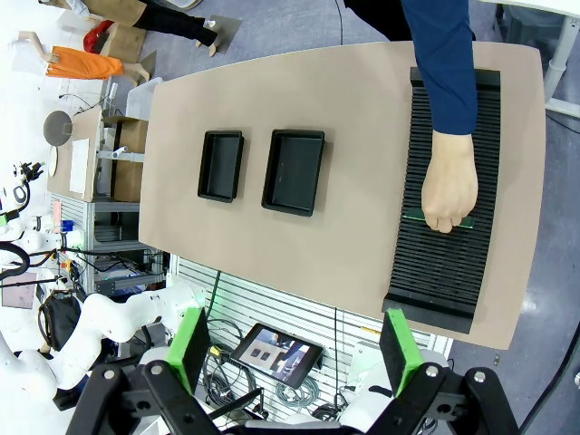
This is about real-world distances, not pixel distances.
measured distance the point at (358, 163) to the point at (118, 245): 1.84 meters
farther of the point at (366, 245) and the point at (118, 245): the point at (118, 245)
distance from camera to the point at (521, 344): 1.16 meters
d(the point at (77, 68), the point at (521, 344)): 3.49 meters
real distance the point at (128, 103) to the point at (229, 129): 2.24 meters
